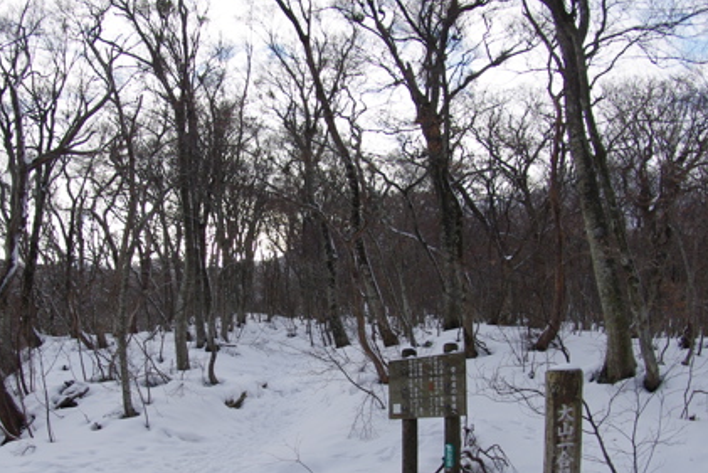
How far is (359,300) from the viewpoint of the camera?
1020 centimetres

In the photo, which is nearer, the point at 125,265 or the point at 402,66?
the point at 125,265

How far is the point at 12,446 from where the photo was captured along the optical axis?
757cm

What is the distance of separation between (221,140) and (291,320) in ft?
47.1

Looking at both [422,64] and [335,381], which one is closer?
[335,381]

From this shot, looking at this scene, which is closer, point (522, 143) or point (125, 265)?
point (125, 265)

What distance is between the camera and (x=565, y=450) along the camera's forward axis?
11.4 ft

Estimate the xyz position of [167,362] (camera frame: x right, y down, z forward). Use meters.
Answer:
(-4.57, 3.08, 15.71)

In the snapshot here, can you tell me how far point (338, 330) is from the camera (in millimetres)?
19185

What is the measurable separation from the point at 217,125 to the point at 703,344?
12888 millimetres

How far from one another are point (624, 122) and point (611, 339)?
41.4 ft

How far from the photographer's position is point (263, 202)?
2199 centimetres

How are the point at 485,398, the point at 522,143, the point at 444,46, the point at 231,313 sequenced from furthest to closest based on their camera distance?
the point at 231,313, the point at 522,143, the point at 444,46, the point at 485,398

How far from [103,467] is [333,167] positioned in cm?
1529

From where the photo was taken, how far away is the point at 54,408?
10404 millimetres

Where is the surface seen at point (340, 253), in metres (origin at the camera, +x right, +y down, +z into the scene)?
(-0.46, 0.54, 20.60)

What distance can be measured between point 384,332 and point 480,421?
20.3 feet

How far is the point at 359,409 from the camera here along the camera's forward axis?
912cm

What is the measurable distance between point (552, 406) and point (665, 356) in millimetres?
8243

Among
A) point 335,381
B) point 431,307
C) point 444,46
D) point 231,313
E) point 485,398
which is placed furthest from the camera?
point 431,307

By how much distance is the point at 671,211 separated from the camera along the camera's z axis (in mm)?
15950

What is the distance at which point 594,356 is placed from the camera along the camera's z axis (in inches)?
437

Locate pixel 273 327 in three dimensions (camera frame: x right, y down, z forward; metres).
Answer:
(-3.67, 4.10, 29.52)
